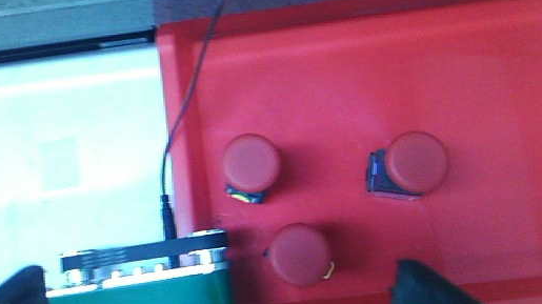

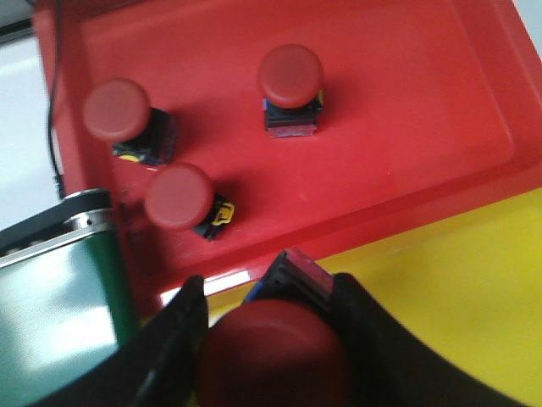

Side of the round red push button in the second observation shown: left.
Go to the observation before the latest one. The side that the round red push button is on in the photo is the right.
